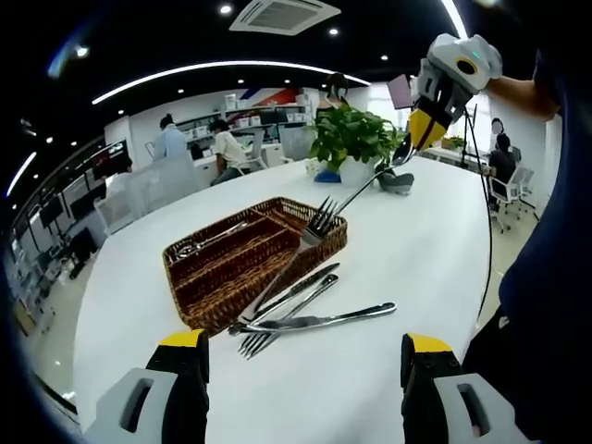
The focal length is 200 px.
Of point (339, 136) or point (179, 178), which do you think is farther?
point (179, 178)

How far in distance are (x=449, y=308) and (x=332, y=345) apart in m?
0.196

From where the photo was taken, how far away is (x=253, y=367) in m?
0.203

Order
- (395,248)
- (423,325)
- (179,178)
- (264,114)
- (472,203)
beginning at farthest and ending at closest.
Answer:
(264,114)
(179,178)
(472,203)
(395,248)
(423,325)

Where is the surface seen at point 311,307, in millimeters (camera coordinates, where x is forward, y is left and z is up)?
(283, -6, -104)

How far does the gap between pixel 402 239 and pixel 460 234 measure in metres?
0.185

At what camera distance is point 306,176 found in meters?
0.905

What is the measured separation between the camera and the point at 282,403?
162 millimetres

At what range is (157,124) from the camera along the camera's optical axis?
107.81 inches

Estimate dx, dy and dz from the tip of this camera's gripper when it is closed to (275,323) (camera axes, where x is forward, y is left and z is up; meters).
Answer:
(0.130, 0.042, -0.068)

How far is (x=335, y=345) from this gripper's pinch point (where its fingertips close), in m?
0.140

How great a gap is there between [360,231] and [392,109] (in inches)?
201.09

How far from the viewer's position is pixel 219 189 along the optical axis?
2.952 ft

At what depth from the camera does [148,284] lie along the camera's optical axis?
33.6 cm

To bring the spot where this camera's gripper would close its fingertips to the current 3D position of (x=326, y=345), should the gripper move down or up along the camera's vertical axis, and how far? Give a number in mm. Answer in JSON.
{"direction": "down", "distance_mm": 88}

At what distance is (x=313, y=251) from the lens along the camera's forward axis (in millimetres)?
336

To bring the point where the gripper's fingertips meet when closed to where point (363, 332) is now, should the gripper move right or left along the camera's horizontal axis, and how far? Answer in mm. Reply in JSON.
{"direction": "right", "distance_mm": 80}

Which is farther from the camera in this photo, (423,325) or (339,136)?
(339,136)

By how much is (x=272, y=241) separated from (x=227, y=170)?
1.995m

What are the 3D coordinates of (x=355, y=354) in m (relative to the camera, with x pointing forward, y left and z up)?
(0.210, -0.061, -0.146)

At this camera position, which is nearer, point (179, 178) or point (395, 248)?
point (395, 248)

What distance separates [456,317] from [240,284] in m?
0.370

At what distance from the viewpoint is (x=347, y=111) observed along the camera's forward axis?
617 mm

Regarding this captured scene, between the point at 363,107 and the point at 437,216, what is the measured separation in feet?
17.825

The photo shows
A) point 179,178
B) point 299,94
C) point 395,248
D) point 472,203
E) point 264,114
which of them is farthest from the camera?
point 299,94

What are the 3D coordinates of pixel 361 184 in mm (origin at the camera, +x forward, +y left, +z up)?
(707, -207, 208)

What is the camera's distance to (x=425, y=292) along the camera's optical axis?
276 mm
